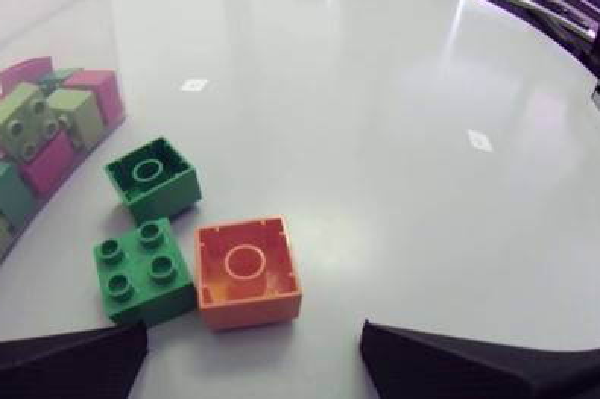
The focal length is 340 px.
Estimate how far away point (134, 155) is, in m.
0.147
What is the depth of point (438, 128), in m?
0.185
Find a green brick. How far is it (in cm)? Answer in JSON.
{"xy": [145, 272], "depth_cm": 11.5}
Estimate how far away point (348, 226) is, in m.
0.144
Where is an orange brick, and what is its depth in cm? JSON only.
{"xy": [248, 272], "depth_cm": 11.9}
